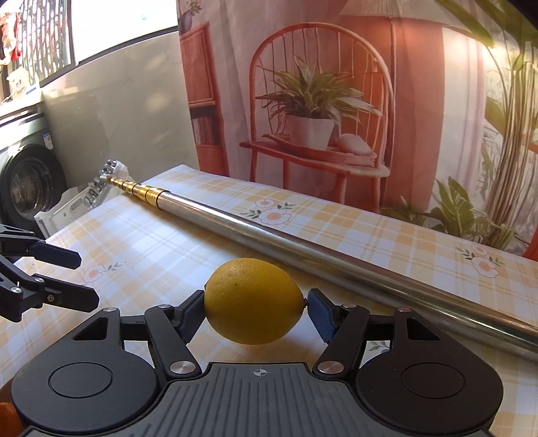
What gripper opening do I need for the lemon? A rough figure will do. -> 5 cm.
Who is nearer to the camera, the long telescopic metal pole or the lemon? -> The lemon.
